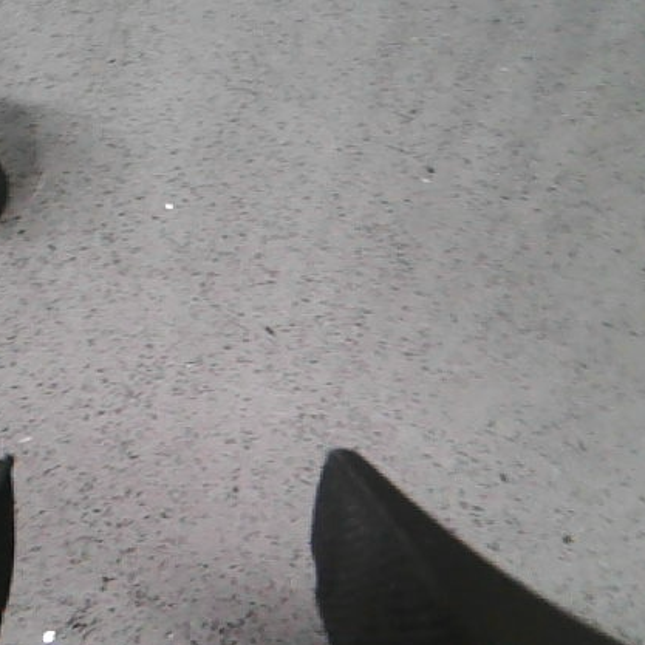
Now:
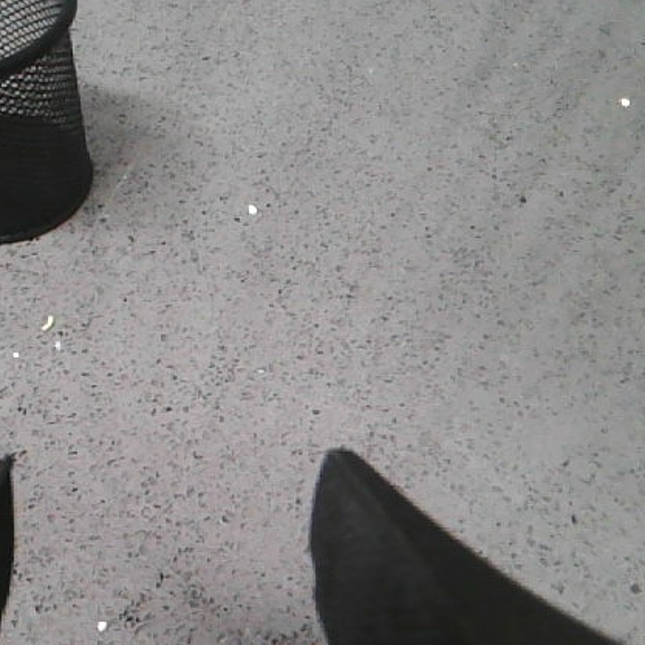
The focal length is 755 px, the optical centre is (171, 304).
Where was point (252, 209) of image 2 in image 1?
[169, 206]
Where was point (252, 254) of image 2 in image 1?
[173, 250]
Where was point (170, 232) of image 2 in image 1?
[90, 237]
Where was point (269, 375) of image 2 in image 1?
[198, 368]
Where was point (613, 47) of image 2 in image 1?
[506, 12]
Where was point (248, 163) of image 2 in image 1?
[161, 160]
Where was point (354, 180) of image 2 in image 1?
[267, 167]
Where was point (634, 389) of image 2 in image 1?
[552, 343]
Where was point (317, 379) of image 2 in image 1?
[246, 367]
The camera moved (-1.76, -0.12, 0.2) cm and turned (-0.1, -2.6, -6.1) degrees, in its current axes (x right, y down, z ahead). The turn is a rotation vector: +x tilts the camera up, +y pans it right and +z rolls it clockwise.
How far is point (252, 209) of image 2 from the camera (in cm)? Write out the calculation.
Same point in image 1: (169, 206)
Lens distortion: small
Without the rotation = (169, 206) rotated by (0.1, 2.6, 6.1) degrees = (214, 207)
Disparity in x = 214 - 252 = -38 px
Pixels from centre = 214 - 171 = 43 px
Depth = (focal length × move right - pixels from centre × move ahead) / disparity = (755 × (-1.76) - 43 × 0.2) / (-38) = (-1328.8 - 8.6) / (-38) = -1337.4 / (-38) = 35.2 cm
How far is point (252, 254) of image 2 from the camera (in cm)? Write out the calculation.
Same point in image 1: (173, 250)
Lens distortion: small
Without the rotation = (173, 250) rotated by (0.1, 2.6, 6.1) degrees = (213, 251)
Disparity in x = 213 - 252 = -39 px
Pixels from centre = 213 - 171 = 42 px
Depth = (focal length × move right - pixels from centre × move ahead) / disparity = (755 × (-1.76) - 42 × 0.2) / (-39) = (-1328.8 - 8.4) / (-39) = -1337.2 / (-39) = 34.3 cm
